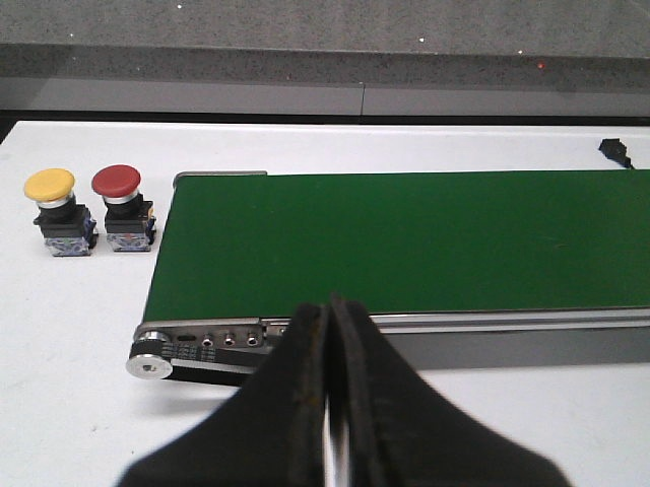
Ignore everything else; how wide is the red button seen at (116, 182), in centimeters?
I'd put it at 3.7 cm.
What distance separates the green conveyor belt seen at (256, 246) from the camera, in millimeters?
373 mm from the camera.
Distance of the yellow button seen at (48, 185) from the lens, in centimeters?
Roughly 40.7 cm from the viewpoint.
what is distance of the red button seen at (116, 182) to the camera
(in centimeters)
It's about 41.4 cm away.
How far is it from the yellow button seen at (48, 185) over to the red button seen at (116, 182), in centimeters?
My estimate is 5.3 cm.
